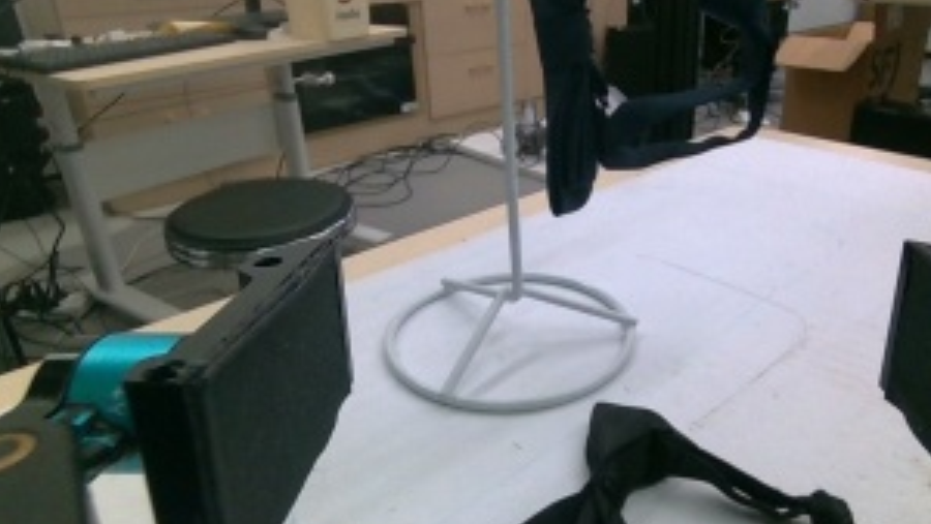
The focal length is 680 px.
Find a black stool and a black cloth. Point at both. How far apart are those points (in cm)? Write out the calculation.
Black stool: pixel (256, 215), depth ~ 114.8 cm
Black cloth: pixel (597, 141), depth ~ 23.4 cm
Gap in the image plane ~ 51.8 cm
Depth gap = 114.8 - 23.4 = 91.4 cm
Total distance = sqrt(gap in the image plane**2 + depth gap**2) = sqrt(51.8**2 + 91.4**2) = 105.1 cm
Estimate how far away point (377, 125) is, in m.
2.846
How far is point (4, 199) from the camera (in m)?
2.218
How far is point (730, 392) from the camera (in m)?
0.328
